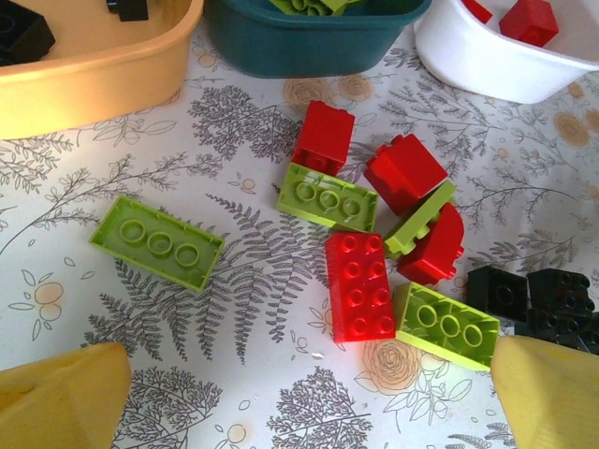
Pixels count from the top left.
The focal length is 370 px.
Operator: Which image half, right or left, should the arm drop a lid in so it shares a side with the green brick seen at (136, 233)? Return JSON.
Robot: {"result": "left"}
Operator: To grab the green brick seen at (136, 233), should the operator jog the gripper to the left or right, as seen in the camera image? Return JSON.
Robot: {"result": "left"}
